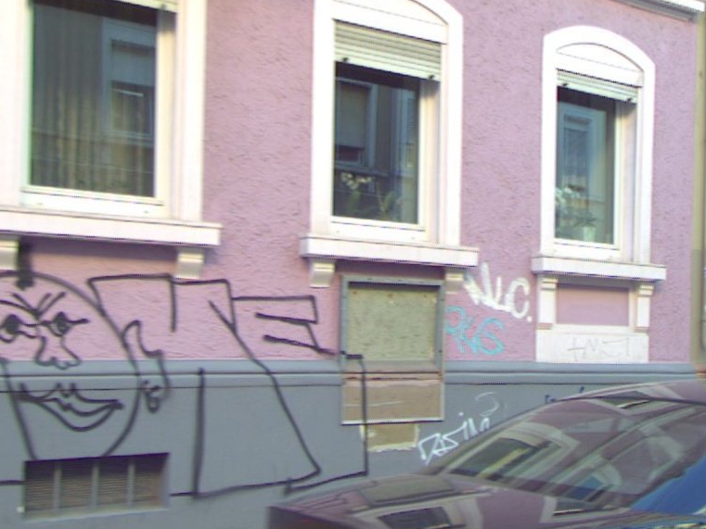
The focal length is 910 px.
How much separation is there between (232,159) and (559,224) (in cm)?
398

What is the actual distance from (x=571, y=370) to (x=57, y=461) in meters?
4.16

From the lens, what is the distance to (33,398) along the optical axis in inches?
207

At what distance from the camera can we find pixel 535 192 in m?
7.48

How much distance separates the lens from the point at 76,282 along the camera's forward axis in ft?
18.0

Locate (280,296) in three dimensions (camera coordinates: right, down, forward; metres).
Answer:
(-0.49, 0.22, 6.22)

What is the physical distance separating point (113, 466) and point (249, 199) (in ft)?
6.15

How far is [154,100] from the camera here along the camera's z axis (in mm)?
6006

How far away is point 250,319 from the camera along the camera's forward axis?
610 centimetres

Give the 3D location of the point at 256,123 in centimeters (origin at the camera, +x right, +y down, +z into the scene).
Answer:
(-65, -90, 621)

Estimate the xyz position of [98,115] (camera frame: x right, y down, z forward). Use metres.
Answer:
(-1.73, -0.97, 6.31)

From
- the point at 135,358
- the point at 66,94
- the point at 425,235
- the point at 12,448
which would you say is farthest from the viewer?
the point at 425,235

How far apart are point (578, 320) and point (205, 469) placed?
3.53 meters

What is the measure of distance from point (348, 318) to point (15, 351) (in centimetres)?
227

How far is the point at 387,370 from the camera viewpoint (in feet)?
21.5

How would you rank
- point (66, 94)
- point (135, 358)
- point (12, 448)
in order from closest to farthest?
1. point (12, 448)
2. point (135, 358)
3. point (66, 94)

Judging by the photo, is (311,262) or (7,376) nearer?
(7,376)

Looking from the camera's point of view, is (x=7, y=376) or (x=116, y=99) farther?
(x=116, y=99)

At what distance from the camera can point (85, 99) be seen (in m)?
6.32

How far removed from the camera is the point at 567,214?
851 cm

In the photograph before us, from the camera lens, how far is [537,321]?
7423mm

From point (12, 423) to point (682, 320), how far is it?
589 cm

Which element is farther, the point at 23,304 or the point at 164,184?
the point at 164,184
